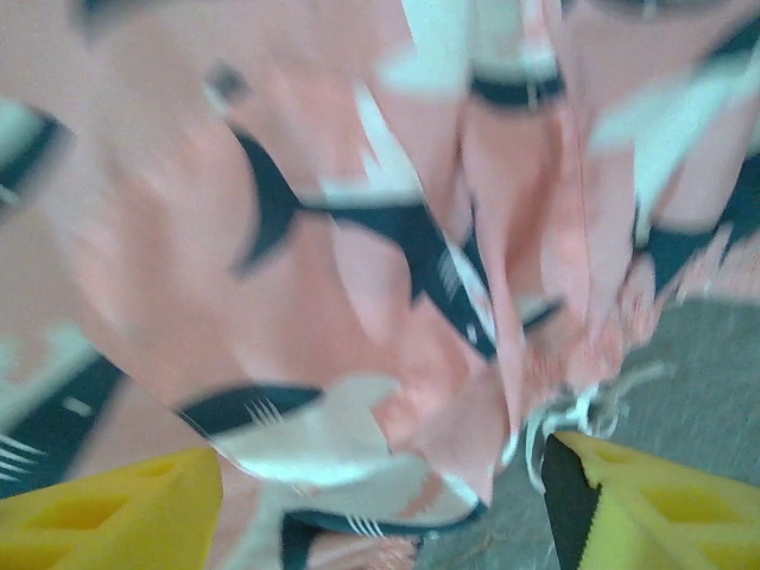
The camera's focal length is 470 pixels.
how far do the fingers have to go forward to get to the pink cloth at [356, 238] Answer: Approx. 97 mm.
